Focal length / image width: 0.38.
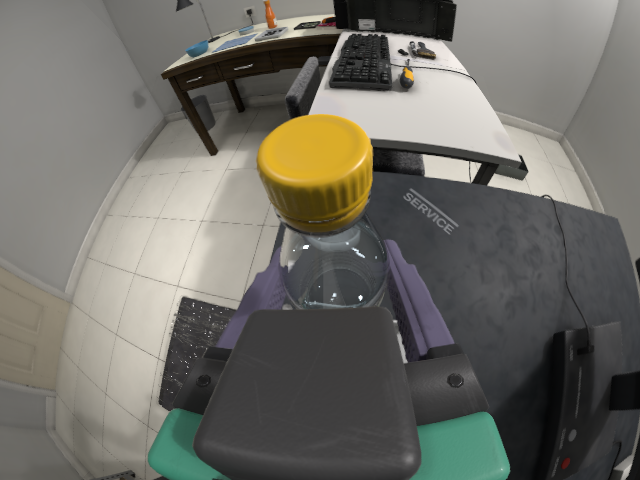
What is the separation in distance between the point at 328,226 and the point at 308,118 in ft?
0.105

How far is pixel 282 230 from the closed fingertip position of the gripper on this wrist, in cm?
19.8

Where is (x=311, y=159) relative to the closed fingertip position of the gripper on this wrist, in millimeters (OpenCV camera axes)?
(-14, -29, -113)

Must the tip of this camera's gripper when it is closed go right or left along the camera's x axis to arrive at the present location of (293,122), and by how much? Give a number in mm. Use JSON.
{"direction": "left", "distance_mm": 19}

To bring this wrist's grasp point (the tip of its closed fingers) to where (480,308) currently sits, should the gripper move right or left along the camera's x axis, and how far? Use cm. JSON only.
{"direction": "right", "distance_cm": 20.0}

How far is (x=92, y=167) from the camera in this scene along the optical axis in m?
1.275

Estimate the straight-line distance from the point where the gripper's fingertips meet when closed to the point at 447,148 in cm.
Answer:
30.3

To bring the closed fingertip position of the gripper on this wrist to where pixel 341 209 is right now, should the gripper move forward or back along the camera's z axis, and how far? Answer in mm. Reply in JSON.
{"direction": "back", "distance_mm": 108}

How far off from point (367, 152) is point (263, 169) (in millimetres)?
25

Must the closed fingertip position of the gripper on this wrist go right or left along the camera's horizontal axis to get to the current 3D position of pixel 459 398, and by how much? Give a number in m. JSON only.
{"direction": "right", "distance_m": 0.022}

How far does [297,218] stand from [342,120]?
30mm

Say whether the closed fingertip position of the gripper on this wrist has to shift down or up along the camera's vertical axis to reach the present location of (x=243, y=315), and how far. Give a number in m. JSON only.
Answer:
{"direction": "down", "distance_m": 0.023}

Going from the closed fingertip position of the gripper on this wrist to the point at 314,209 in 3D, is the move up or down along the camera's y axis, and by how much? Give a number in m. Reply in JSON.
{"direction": "up", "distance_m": 0.017}

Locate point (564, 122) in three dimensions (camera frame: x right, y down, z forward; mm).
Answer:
(2140, -1028, 1145)

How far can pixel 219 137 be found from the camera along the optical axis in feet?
5.494

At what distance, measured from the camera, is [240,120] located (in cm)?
175.1

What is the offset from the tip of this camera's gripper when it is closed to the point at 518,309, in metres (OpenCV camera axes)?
(0.266, 0.088, 0.080)

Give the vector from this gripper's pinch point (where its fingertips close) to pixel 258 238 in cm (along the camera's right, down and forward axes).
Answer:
(-31.9, -1.7, 101.5)

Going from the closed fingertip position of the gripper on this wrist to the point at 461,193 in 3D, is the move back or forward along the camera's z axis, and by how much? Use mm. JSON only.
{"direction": "forward", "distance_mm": 179}

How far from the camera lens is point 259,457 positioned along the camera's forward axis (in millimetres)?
21
